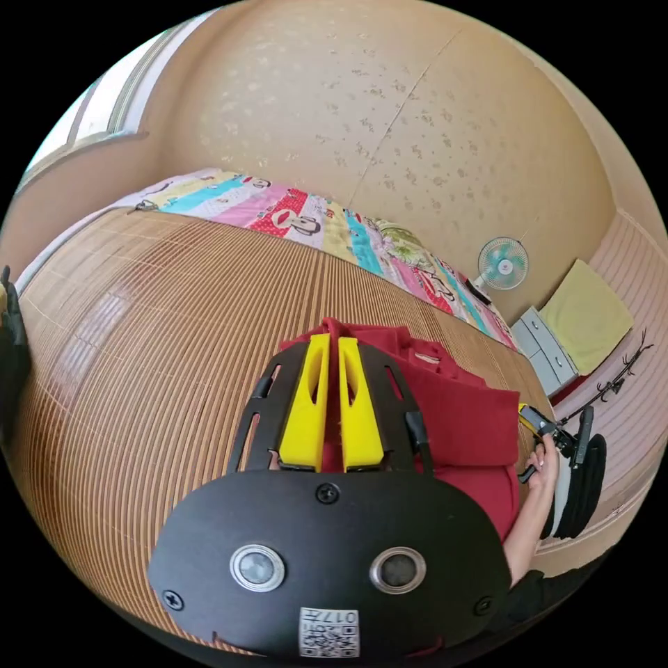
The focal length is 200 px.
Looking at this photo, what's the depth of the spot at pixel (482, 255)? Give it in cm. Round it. 117
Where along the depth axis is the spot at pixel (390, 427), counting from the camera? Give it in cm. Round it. 7
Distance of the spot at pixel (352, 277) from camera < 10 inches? No
